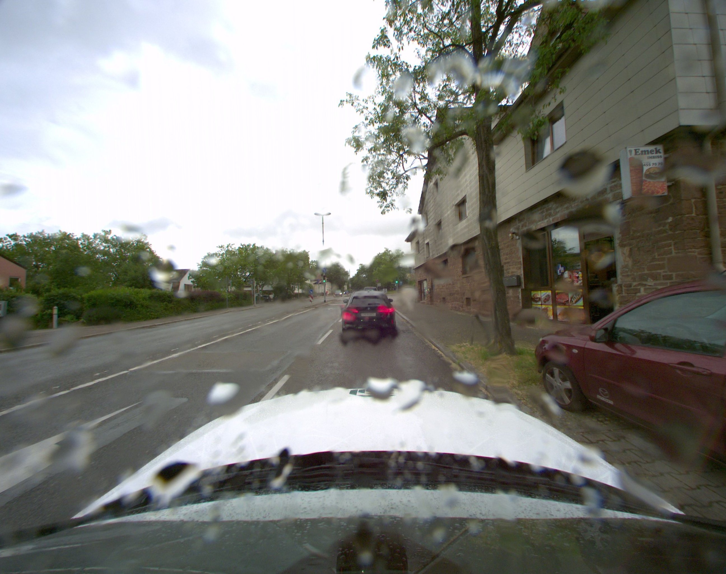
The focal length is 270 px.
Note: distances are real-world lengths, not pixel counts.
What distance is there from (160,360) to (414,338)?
6622 mm

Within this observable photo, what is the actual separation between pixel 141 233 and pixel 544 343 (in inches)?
2825

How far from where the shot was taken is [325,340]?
8428mm

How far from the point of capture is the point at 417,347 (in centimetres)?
727

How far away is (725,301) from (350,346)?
7602mm

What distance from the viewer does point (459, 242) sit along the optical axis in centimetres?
1405

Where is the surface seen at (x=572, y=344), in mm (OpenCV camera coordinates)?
(2244, 638, 2985)

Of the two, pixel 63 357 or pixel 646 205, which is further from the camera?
pixel 63 357

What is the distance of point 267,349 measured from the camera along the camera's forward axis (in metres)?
7.25

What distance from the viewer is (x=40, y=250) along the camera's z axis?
48.4 metres

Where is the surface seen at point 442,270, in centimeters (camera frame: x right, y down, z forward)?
(506, -99, 1843)

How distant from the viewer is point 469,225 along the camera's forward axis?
1259cm

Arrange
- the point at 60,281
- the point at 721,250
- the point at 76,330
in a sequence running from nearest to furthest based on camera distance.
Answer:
the point at 721,250 < the point at 76,330 < the point at 60,281

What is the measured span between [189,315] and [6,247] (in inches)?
2294

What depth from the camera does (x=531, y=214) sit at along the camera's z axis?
28.1ft

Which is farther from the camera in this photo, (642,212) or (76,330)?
(76,330)

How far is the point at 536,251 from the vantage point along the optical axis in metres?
8.89

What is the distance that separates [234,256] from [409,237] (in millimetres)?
40544

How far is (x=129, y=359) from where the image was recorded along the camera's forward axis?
6.55 meters

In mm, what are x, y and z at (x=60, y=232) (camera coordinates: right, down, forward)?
(-60205, -10266, 53240)

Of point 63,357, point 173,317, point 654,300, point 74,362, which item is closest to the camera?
point 654,300

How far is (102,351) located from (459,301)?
47.1 feet

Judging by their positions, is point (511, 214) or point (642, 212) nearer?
point (642, 212)
